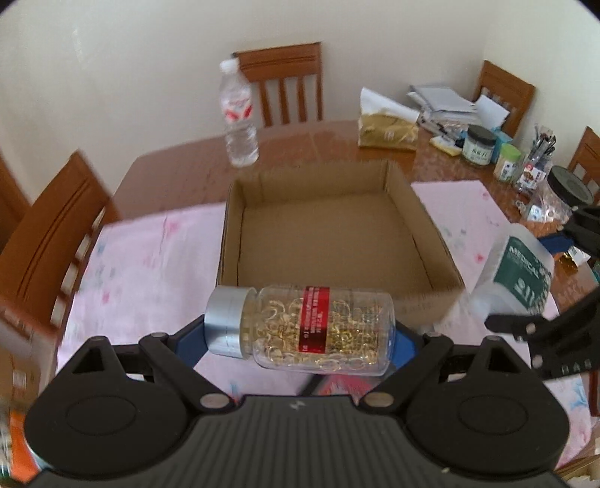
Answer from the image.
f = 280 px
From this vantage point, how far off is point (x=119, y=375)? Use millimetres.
61
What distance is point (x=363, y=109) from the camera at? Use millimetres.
538
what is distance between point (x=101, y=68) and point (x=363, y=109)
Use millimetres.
1263
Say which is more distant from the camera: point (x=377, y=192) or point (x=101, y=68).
point (x=101, y=68)
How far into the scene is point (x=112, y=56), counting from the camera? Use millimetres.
838
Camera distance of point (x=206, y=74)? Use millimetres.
1035
